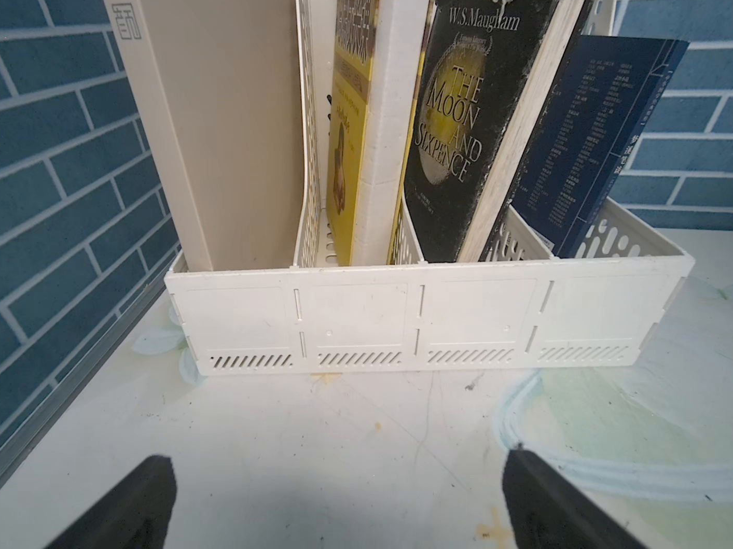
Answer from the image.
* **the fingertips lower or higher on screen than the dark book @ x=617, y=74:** lower
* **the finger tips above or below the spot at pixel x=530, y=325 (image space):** below
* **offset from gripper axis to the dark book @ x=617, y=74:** right 20cm, then up 8cm
